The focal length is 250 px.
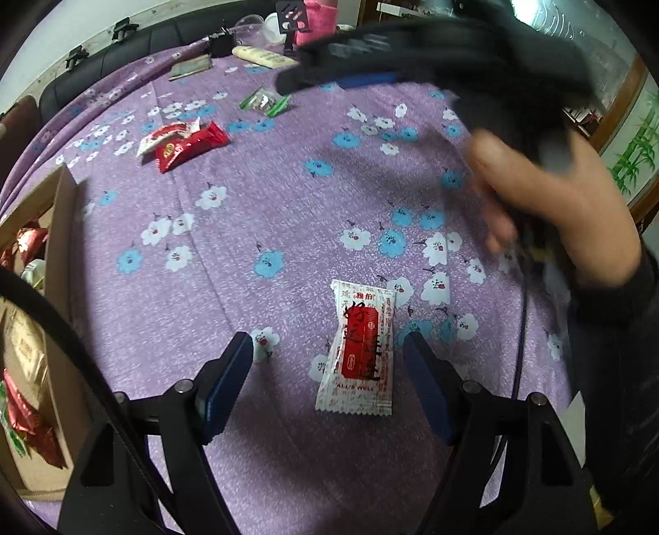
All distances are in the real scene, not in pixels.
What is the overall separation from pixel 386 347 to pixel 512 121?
0.132 meters

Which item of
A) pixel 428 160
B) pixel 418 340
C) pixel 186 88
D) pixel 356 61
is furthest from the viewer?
pixel 186 88

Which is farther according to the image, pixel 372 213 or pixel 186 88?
pixel 186 88

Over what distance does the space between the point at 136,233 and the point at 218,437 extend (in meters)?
0.152

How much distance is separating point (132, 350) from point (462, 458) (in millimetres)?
167

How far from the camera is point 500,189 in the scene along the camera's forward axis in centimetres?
9.1

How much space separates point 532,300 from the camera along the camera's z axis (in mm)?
152

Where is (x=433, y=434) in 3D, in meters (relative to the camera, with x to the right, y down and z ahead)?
(0.058, 0.089, 0.109)

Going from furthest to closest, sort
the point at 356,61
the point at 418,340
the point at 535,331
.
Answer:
the point at 535,331 → the point at 418,340 → the point at 356,61

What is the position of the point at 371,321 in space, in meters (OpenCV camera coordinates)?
(0.023, 0.026, 0.129)

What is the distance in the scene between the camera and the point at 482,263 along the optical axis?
0.163 m

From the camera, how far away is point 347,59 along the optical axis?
2.85 inches

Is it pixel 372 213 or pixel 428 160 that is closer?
pixel 372 213

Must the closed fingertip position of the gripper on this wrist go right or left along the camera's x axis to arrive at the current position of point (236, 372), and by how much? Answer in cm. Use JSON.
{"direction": "left", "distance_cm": 3.5}

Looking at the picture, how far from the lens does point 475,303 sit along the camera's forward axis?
5.83 inches

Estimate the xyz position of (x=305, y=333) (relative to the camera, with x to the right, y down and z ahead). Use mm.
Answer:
(-12, 33, 134)

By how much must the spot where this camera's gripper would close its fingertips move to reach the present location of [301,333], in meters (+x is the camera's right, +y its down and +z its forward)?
(-0.014, -0.001, 0.003)

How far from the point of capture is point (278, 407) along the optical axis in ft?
0.369

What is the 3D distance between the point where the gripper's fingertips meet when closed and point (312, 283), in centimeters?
3.4

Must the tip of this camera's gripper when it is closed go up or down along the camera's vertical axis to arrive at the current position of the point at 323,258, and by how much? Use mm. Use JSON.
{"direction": "up", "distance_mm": 43}

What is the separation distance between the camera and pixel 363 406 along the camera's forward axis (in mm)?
114

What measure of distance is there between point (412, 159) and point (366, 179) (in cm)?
6.1

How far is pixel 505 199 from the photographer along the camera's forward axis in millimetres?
94

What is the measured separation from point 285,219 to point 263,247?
0.026 m

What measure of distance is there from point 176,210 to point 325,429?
176 millimetres

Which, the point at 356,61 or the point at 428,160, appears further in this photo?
the point at 428,160

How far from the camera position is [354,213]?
0.176m
